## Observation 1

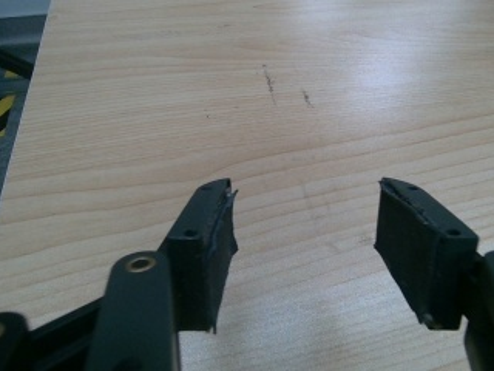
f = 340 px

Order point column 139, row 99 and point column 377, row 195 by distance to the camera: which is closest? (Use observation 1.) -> Closer: point column 377, row 195
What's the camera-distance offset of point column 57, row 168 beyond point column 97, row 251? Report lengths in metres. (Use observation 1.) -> Point column 57, row 168 sits 0.027 m further back.
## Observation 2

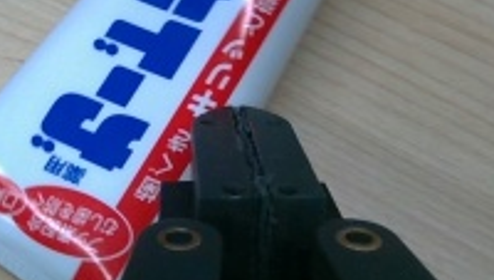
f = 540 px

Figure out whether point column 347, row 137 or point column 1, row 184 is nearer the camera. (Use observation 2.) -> Point column 1, row 184, it seems.
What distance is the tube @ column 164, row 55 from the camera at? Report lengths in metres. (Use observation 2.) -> The depth is 0.113 m.
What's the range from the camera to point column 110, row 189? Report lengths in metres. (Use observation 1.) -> It's roughly 0.173 m from the lens.
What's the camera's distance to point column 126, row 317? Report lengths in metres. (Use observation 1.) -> 0.056 m, roughly.
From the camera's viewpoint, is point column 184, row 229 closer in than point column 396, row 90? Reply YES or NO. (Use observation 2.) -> YES.
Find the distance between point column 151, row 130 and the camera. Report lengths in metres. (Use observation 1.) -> About 0.196 m.
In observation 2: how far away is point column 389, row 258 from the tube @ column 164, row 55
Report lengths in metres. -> 0.065 m or so.
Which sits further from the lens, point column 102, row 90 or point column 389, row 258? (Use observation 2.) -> point column 102, row 90
